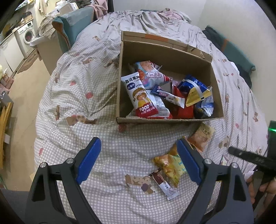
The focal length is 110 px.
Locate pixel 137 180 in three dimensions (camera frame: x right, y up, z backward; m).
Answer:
(-0.002, -0.153, -0.195)

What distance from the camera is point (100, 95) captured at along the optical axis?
279mm

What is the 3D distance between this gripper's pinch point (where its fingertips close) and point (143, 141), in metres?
0.116

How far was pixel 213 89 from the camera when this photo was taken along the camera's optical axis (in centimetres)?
26.4

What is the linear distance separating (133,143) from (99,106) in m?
0.133

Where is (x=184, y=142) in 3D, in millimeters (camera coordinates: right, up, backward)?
(47, -33, -98)

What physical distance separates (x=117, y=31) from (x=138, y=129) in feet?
1.997

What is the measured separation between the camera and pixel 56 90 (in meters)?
0.280

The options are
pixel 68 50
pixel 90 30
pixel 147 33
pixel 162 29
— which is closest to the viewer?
pixel 68 50

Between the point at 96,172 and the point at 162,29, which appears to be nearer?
the point at 96,172

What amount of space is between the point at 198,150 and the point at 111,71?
0.350 m

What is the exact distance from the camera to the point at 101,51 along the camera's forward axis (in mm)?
384

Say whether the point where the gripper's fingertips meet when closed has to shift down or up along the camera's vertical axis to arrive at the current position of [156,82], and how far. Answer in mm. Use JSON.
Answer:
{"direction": "up", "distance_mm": 102}

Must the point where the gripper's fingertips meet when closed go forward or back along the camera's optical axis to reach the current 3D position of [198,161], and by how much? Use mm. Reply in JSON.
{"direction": "back", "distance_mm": 62}

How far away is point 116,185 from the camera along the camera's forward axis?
0.183 metres

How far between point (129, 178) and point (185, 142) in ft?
0.536

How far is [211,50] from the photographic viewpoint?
58.2cm

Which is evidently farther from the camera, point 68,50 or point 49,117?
point 68,50

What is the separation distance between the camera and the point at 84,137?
206 millimetres

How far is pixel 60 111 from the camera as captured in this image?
0.239m

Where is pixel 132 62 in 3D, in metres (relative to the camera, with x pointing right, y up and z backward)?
(-0.016, 0.139, -0.287)

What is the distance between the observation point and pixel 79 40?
36.3 centimetres

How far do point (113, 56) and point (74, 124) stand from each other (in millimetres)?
292

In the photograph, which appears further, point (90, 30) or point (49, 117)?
point (90, 30)

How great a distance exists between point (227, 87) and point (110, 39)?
0.641 meters

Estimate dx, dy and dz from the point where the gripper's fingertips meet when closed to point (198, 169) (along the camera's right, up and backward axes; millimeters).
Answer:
(45, -10, 69)

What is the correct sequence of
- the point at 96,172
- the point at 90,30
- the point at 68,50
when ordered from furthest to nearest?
the point at 90,30 → the point at 68,50 → the point at 96,172
